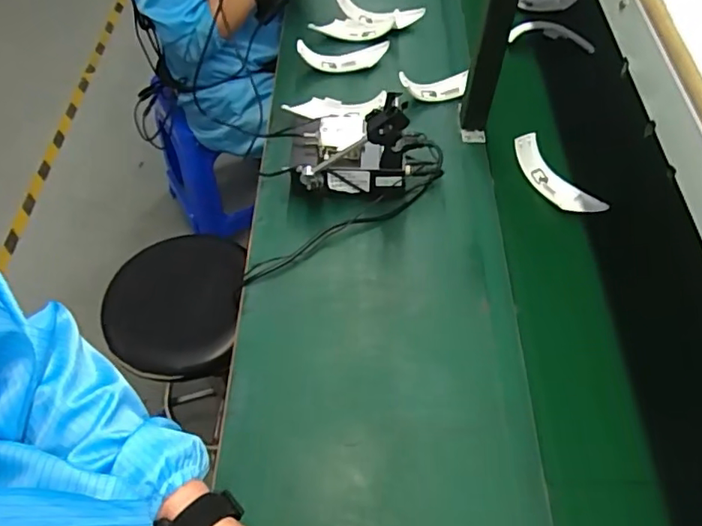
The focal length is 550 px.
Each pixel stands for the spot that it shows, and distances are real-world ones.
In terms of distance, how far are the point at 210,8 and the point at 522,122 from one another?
64.3cm

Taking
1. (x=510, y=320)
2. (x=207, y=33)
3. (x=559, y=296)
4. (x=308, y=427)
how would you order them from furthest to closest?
(x=207, y=33), (x=559, y=296), (x=510, y=320), (x=308, y=427)

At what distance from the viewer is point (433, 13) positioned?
1.343m

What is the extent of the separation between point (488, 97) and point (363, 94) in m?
0.228

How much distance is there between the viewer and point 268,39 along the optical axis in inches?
47.24

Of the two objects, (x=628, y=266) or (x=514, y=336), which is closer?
(x=514, y=336)

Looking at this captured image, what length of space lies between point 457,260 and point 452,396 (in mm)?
224

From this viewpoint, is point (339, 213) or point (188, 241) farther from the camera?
point (188, 241)

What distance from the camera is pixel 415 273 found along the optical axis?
82.5cm

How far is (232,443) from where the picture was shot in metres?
0.656

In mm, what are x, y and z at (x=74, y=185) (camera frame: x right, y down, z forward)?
(-1004, -282, 2013)

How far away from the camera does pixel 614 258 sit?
840mm

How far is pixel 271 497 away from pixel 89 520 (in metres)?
0.381

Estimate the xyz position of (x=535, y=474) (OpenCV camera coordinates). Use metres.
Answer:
(0.209, 0.241, 0.630)

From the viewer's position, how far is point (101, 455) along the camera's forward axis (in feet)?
1.195

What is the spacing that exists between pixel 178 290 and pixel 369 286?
0.450 meters

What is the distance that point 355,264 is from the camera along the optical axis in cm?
83.1

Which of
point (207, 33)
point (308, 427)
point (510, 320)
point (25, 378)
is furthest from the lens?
point (207, 33)

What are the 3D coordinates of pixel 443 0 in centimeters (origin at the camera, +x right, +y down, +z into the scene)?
(23.2, -65.7, 137.3)

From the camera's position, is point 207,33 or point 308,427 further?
point 207,33

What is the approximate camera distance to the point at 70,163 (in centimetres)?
203.6

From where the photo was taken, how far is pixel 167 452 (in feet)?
1.219

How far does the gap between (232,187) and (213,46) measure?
81.3cm
